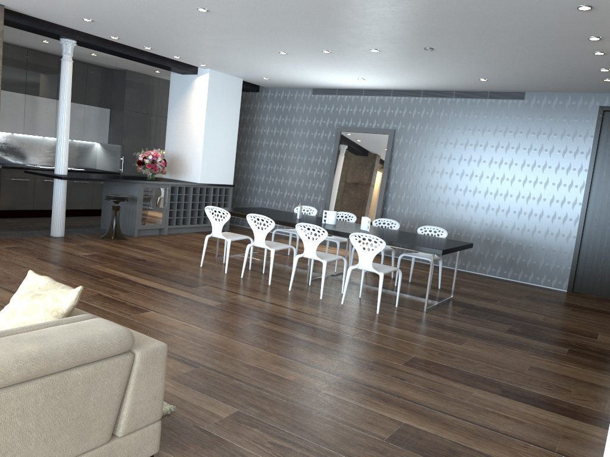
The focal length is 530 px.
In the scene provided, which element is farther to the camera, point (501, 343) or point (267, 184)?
point (267, 184)

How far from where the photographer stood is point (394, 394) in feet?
11.8

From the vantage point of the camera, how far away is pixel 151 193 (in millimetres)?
8865

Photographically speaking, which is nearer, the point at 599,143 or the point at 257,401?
the point at 257,401

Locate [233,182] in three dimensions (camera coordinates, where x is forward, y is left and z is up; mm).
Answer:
(11624, 1566, 1016)

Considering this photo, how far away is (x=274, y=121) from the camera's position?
11.0 metres

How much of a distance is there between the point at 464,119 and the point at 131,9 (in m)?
5.50

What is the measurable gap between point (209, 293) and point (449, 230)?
492cm

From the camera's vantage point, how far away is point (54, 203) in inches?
311

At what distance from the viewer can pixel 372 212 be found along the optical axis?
31.7 feet

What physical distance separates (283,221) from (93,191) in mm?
5385

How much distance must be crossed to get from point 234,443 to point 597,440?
7.30 ft

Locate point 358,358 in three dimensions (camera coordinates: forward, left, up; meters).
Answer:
(4.20, -0.42, -1.03)

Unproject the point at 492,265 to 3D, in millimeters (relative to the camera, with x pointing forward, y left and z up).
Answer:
(8681, -3088, -612)

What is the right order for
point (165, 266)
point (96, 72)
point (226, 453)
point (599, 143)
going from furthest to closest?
1. point (96, 72)
2. point (599, 143)
3. point (165, 266)
4. point (226, 453)

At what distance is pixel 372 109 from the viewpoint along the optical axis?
32.0 feet

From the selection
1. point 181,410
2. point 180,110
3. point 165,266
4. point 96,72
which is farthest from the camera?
point 96,72

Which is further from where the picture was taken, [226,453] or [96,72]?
[96,72]

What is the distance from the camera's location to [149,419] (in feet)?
7.90

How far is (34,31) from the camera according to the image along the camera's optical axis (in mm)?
7297

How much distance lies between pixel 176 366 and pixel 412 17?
12.6ft

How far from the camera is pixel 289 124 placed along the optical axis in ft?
35.3

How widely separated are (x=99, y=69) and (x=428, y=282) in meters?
8.19
